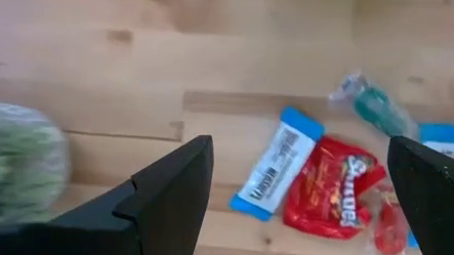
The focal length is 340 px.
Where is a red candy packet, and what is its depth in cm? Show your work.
Pixel: (326, 212)
Edges: (320, 235), (350, 145)
Size in the image = √((350 − 320)² + (235 − 145)²) = 95 px
Actual size ≈ 7.5 cm
Depth = focal length × actual size / size in the image = 340 × 7.5 / 95 = 26.8 cm
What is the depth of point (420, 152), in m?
0.090
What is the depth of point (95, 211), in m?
0.062
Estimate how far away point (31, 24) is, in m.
0.273
